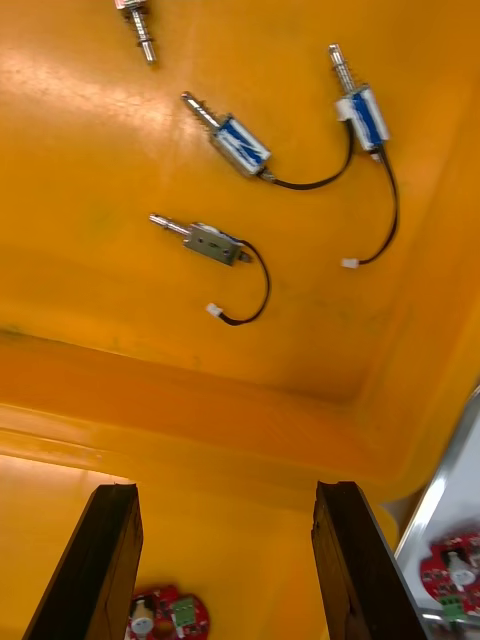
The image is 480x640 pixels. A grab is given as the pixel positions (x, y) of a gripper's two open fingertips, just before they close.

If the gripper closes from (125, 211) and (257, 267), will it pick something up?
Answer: Yes

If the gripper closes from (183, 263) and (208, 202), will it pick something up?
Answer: Yes

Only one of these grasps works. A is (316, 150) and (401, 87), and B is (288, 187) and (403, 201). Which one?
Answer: A

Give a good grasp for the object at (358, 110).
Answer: [[330, 146], [393, 103]]

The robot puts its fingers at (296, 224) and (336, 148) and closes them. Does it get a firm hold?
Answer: No

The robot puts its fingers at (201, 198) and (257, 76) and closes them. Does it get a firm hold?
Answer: Yes

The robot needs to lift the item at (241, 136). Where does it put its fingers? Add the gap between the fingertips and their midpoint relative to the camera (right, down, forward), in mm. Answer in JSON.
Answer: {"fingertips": [[233, 192], [271, 120]], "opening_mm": 42, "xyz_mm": [12, -82, 210]}

